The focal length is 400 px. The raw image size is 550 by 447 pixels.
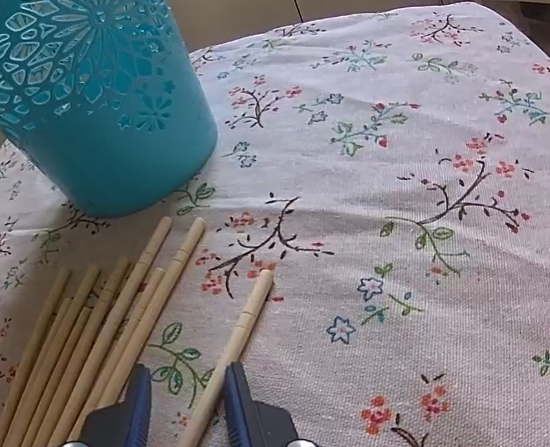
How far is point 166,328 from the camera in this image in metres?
0.14

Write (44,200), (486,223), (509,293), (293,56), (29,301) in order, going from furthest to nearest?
(293,56) → (44,200) → (29,301) → (486,223) → (509,293)

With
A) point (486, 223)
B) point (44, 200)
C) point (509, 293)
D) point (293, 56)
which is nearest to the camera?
point (509, 293)

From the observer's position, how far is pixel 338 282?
138 millimetres

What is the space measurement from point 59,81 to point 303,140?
0.12 metres

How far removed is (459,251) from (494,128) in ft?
0.26

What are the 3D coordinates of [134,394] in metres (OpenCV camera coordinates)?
(-0.038, 0.047, 0.097)

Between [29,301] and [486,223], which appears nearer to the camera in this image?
[486,223]

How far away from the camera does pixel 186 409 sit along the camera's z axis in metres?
0.12

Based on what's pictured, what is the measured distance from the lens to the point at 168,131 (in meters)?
0.18

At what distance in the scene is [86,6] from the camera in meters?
0.13

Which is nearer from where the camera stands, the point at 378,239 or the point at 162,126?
the point at 378,239

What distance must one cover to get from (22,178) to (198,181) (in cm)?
18.0

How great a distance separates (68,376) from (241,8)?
98.8cm

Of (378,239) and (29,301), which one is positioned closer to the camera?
(378,239)

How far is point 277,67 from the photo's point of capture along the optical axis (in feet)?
0.86

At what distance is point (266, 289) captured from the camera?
0.472 ft

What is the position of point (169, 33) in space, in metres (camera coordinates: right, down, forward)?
(-0.045, -0.093, 0.172)

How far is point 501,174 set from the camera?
15.0 centimetres

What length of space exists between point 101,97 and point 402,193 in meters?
0.13

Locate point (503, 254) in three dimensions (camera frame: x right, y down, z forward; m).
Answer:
(0.083, 0.008, 0.125)

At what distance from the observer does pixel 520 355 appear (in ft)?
0.33

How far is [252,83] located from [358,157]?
0.11 m
